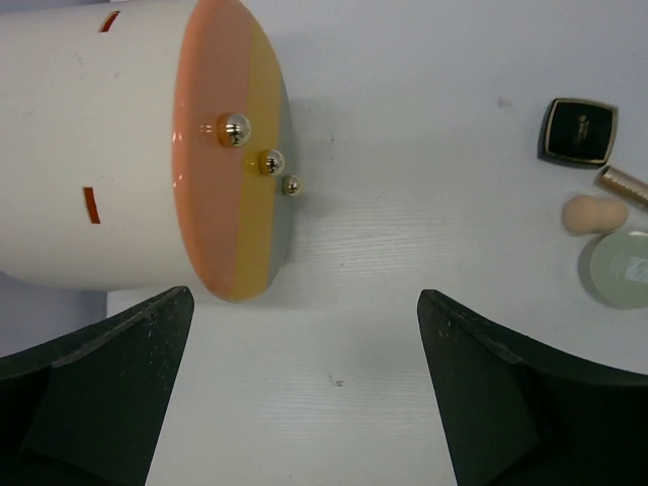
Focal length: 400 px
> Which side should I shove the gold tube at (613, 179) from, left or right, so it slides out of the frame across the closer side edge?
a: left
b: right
a
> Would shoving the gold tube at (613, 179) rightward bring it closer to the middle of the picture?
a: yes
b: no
b
